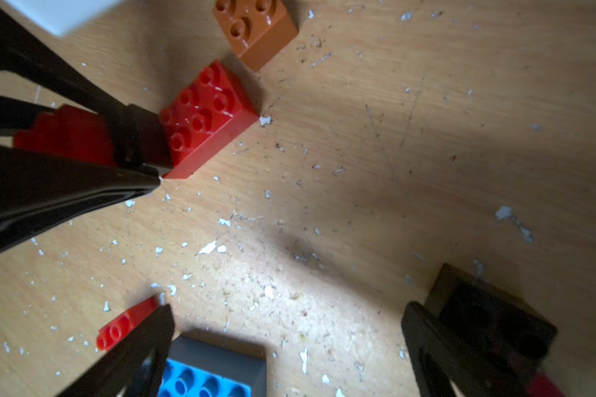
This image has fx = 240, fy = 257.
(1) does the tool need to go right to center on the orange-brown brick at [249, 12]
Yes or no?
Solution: no
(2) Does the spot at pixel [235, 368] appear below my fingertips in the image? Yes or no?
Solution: yes
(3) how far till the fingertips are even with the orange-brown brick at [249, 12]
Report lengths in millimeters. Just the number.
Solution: 80
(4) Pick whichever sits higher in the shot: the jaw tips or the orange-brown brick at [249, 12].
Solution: the orange-brown brick at [249, 12]
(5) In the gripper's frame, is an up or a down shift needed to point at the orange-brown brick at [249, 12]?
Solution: up
